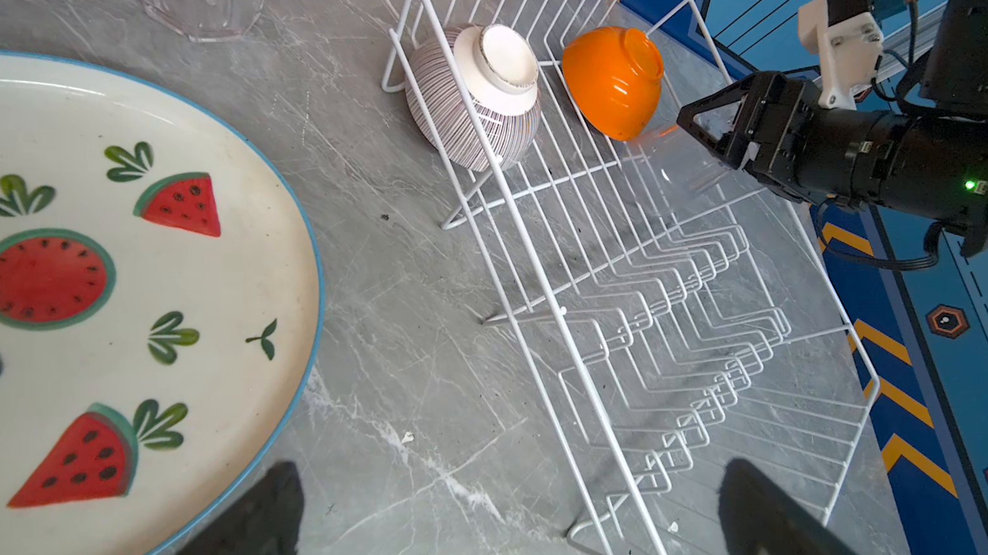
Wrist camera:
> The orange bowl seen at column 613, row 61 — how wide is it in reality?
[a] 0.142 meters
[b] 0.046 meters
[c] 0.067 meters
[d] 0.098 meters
[d] 0.098 meters
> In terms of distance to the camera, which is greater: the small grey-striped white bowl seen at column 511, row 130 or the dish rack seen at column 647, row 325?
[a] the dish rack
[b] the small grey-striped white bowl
[a] the dish rack
